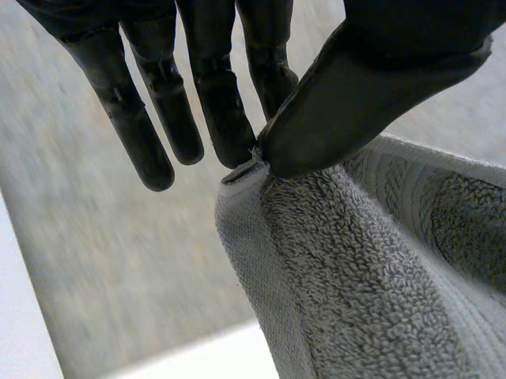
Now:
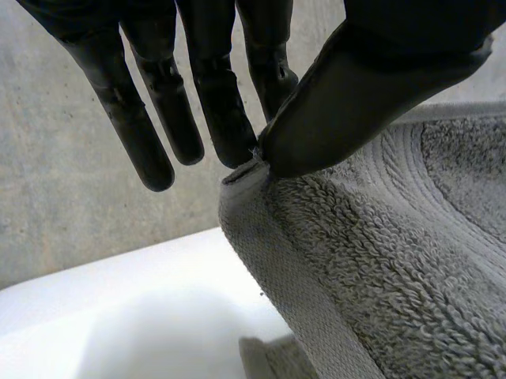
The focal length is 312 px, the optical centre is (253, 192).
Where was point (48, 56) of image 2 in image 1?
[121, 196]
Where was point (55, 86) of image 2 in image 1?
[127, 219]
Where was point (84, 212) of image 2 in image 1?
[151, 317]
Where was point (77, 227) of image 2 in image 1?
[146, 330]
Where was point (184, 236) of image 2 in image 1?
[233, 330]
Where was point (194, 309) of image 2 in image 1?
out of view
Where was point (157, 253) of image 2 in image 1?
[213, 354]
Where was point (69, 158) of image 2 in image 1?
[138, 274]
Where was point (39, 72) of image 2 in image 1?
[115, 209]
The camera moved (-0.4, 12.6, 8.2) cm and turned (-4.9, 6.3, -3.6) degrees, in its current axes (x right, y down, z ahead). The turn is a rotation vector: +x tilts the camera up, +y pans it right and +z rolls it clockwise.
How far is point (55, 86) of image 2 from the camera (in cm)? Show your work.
Same point in image 1: (127, 219)
Lens distortion: small
Without the rotation = (127, 219) rotated by (4.9, -6.3, 3.6) degrees = (85, 183)
Shift in y = 183 − 86 = 97 px
Pixels from centre = 183 − 192 = -9 px
Depth = (focal length × move down − pixels from centre × move ahead) ÷ shift = (312 × 12.6 − (-9) × 8.2) ÷ 97 = (3931.2 − (-73.8)) ÷ 97 = 4005 ÷ 97 = 41.3 cm
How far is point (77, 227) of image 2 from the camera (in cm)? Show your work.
Same point in image 1: (146, 330)
Lens distortion: small
Without the rotation = (146, 330) rotated by (4.9, -6.3, 3.6) degrees = (102, 297)
Shift in y = 297 − 227 = 70 px
Pixels from centre = 297 − 192 = 105 px
Depth = (focal length × move down − pixels from centre × move ahead) ÷ shift = (312 × 12.6 − 105 × 8.2) ÷ 70 = (3931.2 − 861) ÷ 70 = 3070.2 ÷ 70 = 43.9 cm
